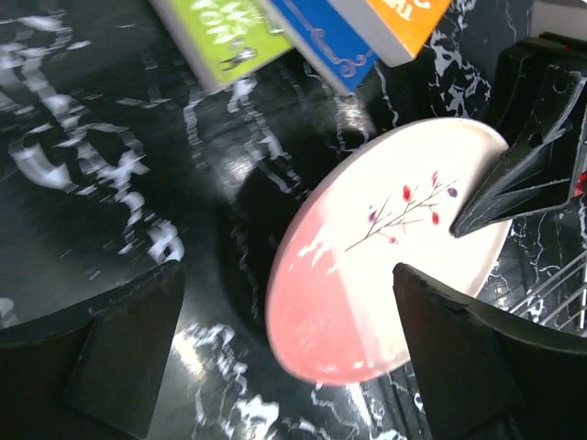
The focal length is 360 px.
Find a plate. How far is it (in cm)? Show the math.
Location: (382, 211)
Opposite edges: (276, 355), (503, 139)
Size in pixels = √((503 - 276)² + (355 - 139)²) = 313 px
Actual size ≈ 19.7 cm
Depth = focal length · actual size / size in pixels = 360 · 19.7 / 313 = 22.7 cm
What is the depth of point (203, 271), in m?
0.228
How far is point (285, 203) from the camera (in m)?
0.242
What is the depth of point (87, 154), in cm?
18.9
